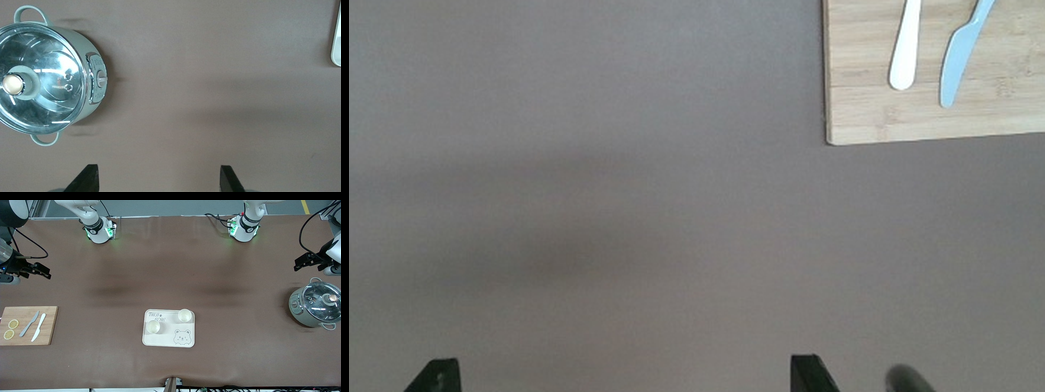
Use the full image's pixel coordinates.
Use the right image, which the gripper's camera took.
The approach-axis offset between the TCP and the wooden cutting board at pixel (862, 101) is 36.8 centimeters.
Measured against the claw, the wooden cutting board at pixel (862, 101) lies right.
